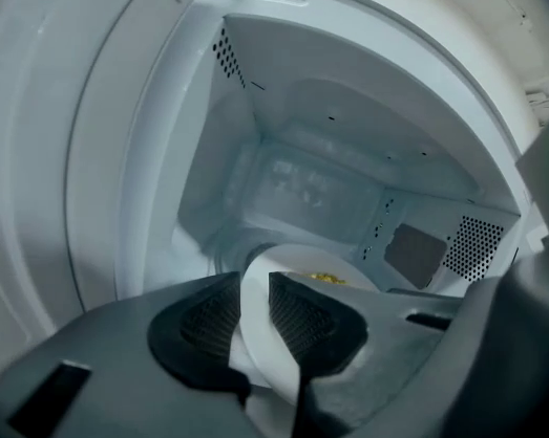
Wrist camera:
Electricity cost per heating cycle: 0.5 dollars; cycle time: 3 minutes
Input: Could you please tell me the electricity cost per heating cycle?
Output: The electricity cost per heating cycle is 0.5 dollars.
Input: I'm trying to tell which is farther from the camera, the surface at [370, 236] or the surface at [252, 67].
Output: The surface at [370, 236] is the more distant one.
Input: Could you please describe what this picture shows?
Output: A gripper is holding the rim of a white dish with some yellow food on it, inside or at the opening of a microwave oven.
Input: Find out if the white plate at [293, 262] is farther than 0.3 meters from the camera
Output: No
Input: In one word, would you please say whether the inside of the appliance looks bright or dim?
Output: Dim
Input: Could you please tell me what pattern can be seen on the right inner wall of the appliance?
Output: A cluster of small dark holes
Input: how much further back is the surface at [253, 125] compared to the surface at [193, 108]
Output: 0.14 meters.
